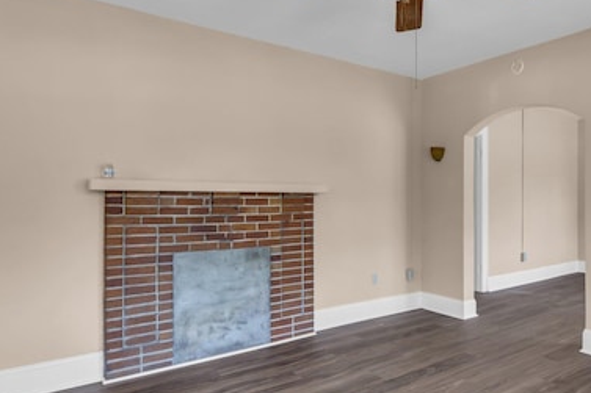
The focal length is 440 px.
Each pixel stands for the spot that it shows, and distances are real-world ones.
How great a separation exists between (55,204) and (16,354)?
953 millimetres

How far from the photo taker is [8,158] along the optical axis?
3061 mm

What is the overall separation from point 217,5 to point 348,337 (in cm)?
286

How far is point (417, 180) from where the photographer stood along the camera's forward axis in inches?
187

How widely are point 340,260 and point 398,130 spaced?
1.56m

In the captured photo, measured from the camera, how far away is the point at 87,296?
3.25 m

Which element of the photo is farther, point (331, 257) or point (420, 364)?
point (331, 257)

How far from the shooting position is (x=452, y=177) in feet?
14.3

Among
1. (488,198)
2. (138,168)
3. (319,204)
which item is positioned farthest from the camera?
(488,198)

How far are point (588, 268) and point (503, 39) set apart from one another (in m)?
2.01

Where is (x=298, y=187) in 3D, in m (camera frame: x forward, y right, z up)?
(3.84, 0.06, 0.08)

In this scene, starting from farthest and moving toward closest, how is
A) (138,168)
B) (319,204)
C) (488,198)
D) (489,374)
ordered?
(488,198) > (319,204) > (138,168) > (489,374)

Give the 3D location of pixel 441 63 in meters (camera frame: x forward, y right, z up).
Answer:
(4.16, 1.47, 1.33)

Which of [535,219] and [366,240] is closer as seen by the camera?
[366,240]

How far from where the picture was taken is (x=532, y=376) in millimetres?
2764

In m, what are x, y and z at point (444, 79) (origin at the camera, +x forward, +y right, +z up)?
(4.44, 1.61, 1.26)

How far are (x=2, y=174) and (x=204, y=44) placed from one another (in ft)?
5.32

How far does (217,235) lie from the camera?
142 inches

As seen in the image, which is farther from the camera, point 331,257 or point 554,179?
point 554,179

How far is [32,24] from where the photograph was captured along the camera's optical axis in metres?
3.13

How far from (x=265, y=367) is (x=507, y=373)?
1.74 m

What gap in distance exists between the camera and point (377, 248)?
446cm

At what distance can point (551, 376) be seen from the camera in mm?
2738
